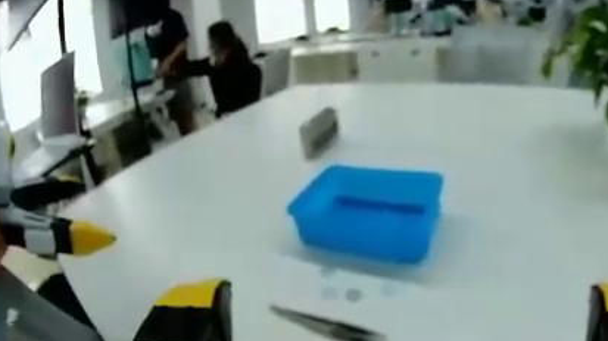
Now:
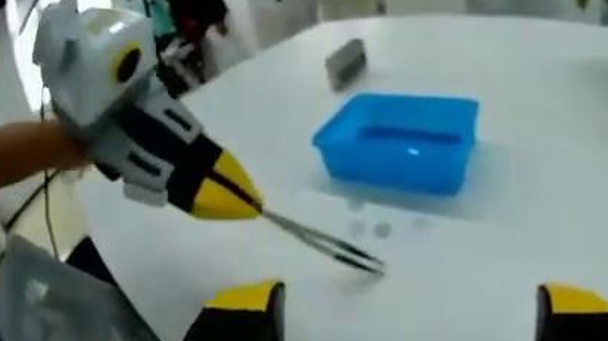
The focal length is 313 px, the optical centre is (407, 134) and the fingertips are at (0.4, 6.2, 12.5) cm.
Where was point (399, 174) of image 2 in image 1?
[368, 243]
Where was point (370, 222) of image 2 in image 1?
[341, 288]
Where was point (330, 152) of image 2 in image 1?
[303, 220]
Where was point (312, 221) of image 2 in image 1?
[285, 285]
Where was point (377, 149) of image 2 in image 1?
[348, 218]
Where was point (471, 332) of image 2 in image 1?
out of view
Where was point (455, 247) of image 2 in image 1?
[422, 312]
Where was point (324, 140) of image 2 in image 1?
[297, 209]
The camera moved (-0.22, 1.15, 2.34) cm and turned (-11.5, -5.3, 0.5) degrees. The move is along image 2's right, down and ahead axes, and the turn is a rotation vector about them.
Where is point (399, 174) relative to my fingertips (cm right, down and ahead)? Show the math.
Same point in image 1: (368, 243)
Lens distortion: small
Without the rotation = (368, 243) rotated by (11.5, 5.3, -0.5) degrees = (399, 176)
Shift in y = 176 - 174 = 2 px, too small to triangulate
Depth by eye ~ 32.0 cm
Right of the camera = (x - centre x) * depth / focal length = (399 - 407) * 32.0 / 313 = -0.8 cm
Down from the camera = (y - centre y) * depth / focal length = (174 - 134) * 32.0 / 313 = 4.1 cm
From the fingertips = (right, down, depth) - fingertips = (-0.8, 4.1, 32.0) - (0.4, 6.2, 12.5) = (-1.2, -2.1, 19.5) cm
Between the fingers? no
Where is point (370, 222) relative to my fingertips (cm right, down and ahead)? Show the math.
Same point in image 1: (341, 288)
Lens distortion: too large to triangulate
Depth by eye ~ 29.6 cm
Right of the camera ~ -3.6 cm
Down from the camera ~ 8.6 cm
From the fingertips = (right, down, depth) - fingertips = (-3.6, 8.6, 29.6) - (0.4, 6.2, 12.5) = (-4.0, 2.4, 17.1) cm
Between the fingers? no
